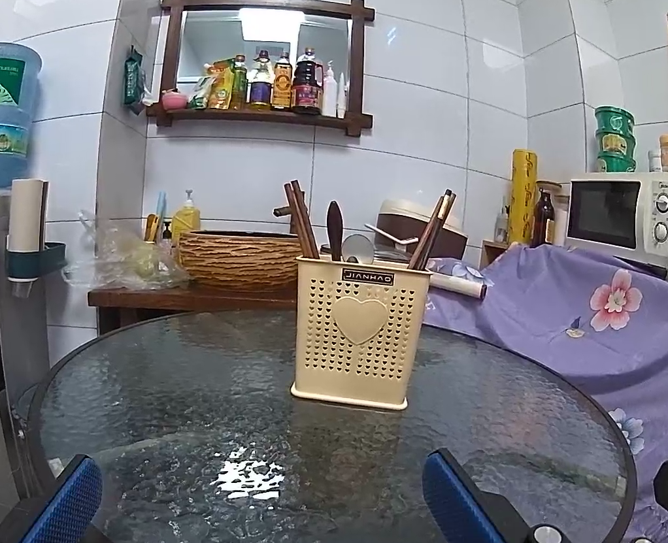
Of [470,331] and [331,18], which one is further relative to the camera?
[331,18]

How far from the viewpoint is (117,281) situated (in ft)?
3.010

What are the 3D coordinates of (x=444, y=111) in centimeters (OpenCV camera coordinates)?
(44.9, -63.4, 145.2)

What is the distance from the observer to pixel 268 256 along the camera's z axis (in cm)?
98.8

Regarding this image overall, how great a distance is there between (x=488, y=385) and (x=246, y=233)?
0.945 metres

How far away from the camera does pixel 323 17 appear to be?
1.332 meters

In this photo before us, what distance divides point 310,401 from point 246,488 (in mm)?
175

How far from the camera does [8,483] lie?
0.661 meters

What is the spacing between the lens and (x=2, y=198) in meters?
0.655

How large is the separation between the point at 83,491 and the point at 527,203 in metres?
1.520

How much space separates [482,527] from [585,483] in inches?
13.42

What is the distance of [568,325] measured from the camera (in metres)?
0.900

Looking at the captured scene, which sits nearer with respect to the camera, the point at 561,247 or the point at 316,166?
the point at 561,247

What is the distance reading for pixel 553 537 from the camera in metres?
0.063

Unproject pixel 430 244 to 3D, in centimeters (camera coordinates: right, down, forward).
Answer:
(11.5, -3.4, 47.0)

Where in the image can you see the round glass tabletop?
(147, 423)

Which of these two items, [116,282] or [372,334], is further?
[116,282]

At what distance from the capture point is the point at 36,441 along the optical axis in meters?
0.256
